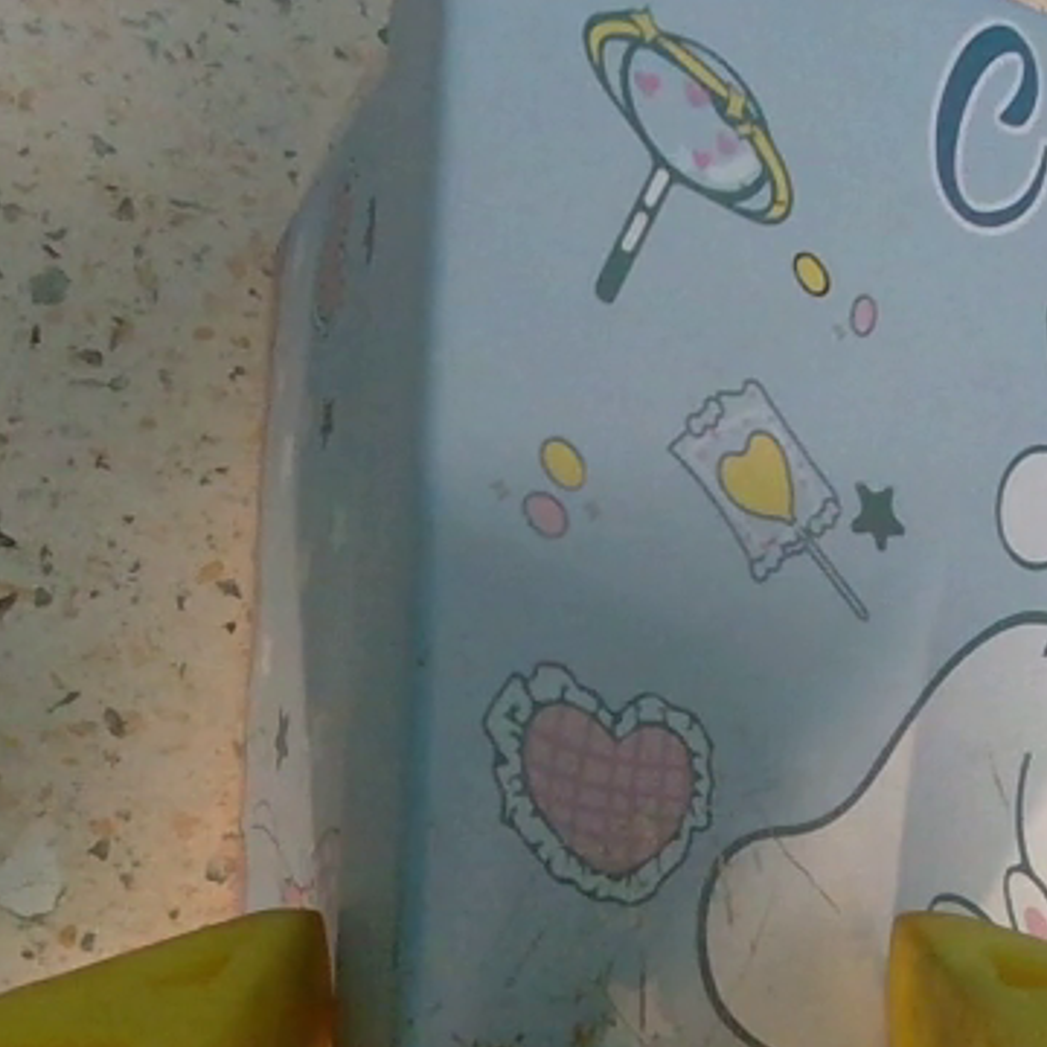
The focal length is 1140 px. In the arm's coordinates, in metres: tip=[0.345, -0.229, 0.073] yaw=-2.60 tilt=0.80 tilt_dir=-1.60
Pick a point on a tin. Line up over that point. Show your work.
Tin: at (530, 301)
Where the gripper would land: (602, 975)
Offset right in the image ~ -0.012 m
Offset up in the image ~ 0.052 m
Image right, in the arm's axes = (cos(yaw), sin(yaw)) = (cos(-2.60), sin(-2.60)) = (-0.857, -0.516)
Image up, in the arm's axes = (-sin(yaw), cos(yaw)) = (0.516, -0.857)
Move = offset right * image right + offset up * image up = -0.012 * (-0.857, -0.516) + 0.052 * (0.516, -0.857) = (0.037, -0.038) m
New position = tip + move = (0.345, -0.229) + (0.037, -0.038) = (0.382, -0.267) m
Distance to move = sqrt(0.037**2 + (-0.038)**2) = 0.053 m
Lined up before moving (within 0.02 m)? 0.053 >= 0.02, so no
